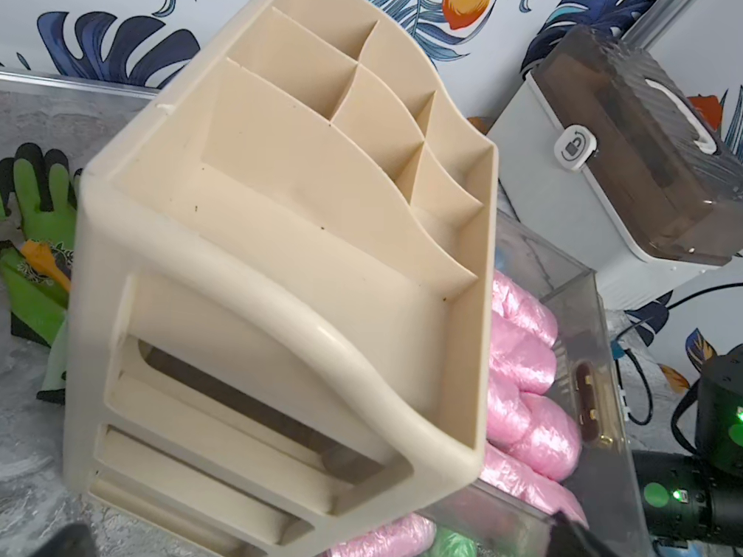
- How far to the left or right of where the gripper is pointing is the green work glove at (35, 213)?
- 24.6 cm to the left to line up with the green work glove at (35, 213).
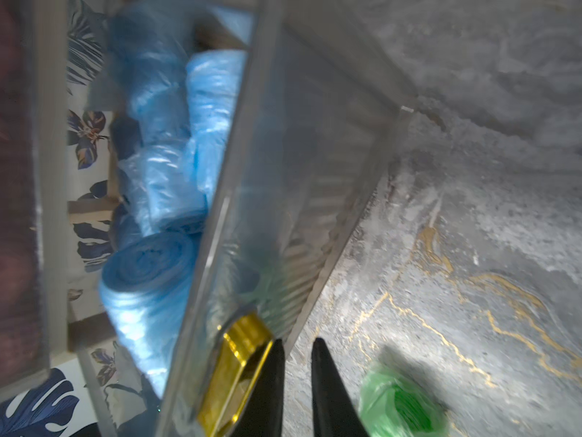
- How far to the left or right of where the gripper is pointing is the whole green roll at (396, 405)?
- 6.2 cm to the right to line up with the whole green roll at (396, 405).
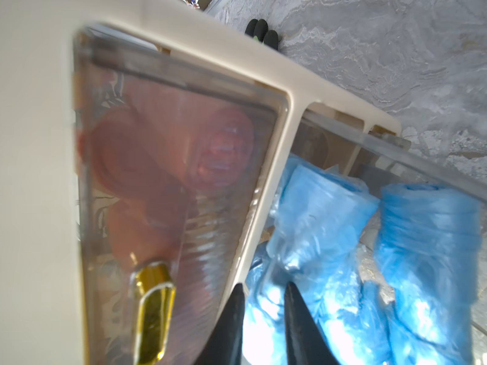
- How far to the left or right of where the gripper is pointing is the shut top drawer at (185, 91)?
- 2.4 cm to the left to line up with the shut top drawer at (185, 91).
